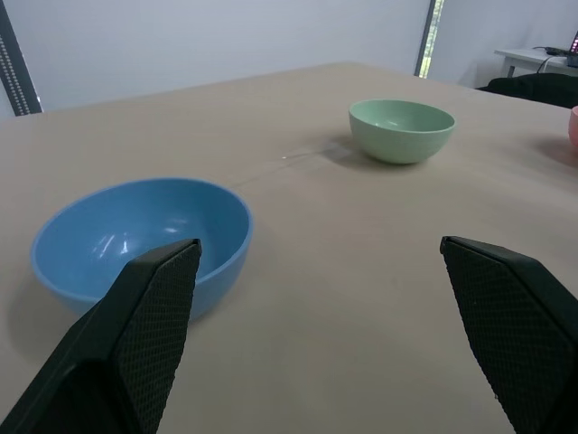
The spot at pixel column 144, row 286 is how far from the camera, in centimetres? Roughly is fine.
It's roughly 7 centimetres from the lens.
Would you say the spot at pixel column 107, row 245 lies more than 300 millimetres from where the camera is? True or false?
False
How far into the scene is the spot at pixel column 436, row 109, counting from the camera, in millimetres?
Approximately 444 millimetres.
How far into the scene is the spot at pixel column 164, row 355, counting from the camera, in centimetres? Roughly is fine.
Close to 7 centimetres.
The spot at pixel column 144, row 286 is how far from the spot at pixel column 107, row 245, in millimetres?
They're about 209 millimetres apart.
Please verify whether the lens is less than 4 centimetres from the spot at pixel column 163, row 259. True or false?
False
